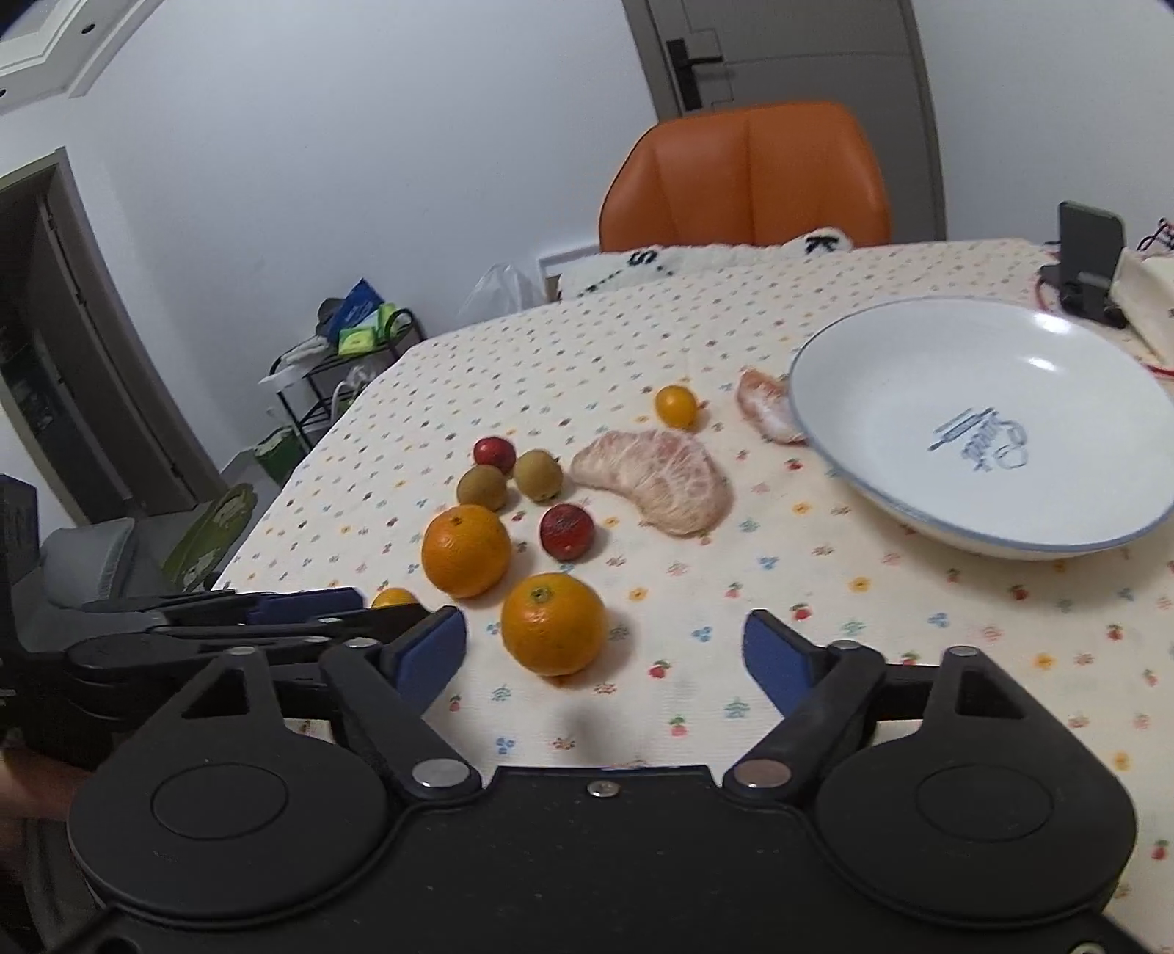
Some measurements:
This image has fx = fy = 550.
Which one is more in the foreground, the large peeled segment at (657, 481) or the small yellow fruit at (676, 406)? large peeled segment
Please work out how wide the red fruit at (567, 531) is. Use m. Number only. 0.026
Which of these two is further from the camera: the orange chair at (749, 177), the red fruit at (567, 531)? orange chair
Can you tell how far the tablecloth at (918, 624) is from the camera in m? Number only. 0.168
